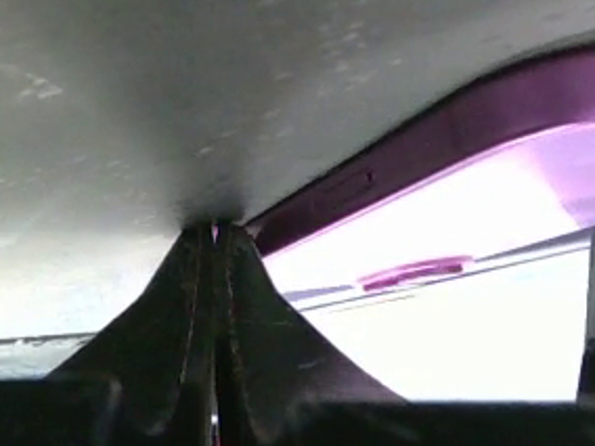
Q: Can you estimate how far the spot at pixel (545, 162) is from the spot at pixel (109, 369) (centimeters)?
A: 5.6 cm
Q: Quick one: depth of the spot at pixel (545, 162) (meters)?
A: 0.101 m
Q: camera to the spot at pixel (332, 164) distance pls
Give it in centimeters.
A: 10.9 cm
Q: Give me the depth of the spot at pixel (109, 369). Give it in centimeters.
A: 8.2 cm
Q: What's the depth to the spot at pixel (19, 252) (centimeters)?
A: 12.6 cm
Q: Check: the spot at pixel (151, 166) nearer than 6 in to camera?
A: yes
